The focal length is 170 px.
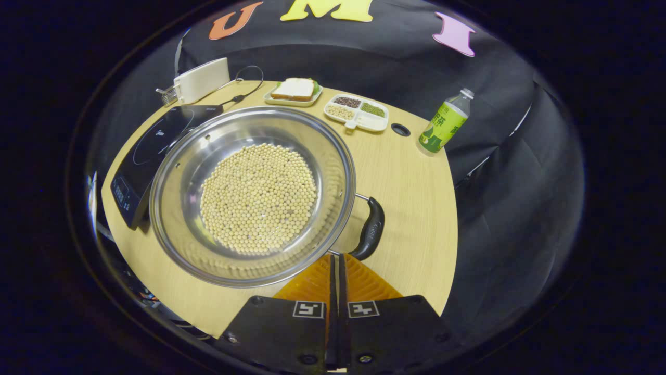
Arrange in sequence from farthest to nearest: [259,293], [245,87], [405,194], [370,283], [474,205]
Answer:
[474,205] > [245,87] > [405,194] > [259,293] > [370,283]

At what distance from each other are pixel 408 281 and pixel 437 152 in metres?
0.357

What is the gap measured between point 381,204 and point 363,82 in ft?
1.829

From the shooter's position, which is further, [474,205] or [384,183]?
[474,205]

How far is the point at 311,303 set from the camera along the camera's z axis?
0.217 ft

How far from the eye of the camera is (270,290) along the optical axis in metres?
0.165

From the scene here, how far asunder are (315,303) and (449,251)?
273 mm

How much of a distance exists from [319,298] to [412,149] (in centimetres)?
38.4

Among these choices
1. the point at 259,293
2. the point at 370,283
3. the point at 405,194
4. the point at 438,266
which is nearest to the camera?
the point at 370,283

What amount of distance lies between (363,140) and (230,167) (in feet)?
0.875

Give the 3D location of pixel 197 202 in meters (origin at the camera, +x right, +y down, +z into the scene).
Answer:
(-0.199, 0.018, 0.182)

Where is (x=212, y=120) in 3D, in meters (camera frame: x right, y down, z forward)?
(-0.189, -0.125, 0.185)

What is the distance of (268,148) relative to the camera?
9.49 inches

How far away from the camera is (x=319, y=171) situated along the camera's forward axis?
0.741ft

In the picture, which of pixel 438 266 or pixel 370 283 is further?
pixel 438 266

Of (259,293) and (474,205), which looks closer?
(259,293)

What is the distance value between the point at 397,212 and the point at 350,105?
337mm

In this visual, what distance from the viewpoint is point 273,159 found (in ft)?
0.777

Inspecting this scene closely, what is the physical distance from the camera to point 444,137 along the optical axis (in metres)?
0.295

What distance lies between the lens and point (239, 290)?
15.5 cm

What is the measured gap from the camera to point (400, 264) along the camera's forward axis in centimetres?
20.9

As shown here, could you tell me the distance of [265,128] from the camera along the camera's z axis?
0.232m

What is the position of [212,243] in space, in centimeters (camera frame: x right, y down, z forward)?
(-15.5, 7.4, 16.1)
